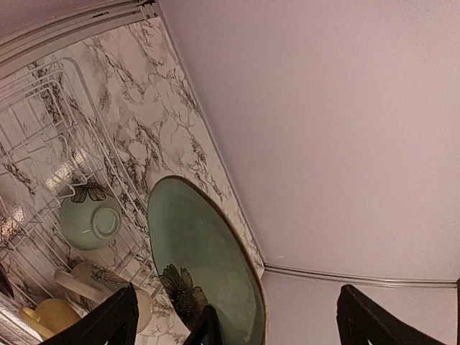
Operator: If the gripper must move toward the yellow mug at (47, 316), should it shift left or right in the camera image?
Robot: left
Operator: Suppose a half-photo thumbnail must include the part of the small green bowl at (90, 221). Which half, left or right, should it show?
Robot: left
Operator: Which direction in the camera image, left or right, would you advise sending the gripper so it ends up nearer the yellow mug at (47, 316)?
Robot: left
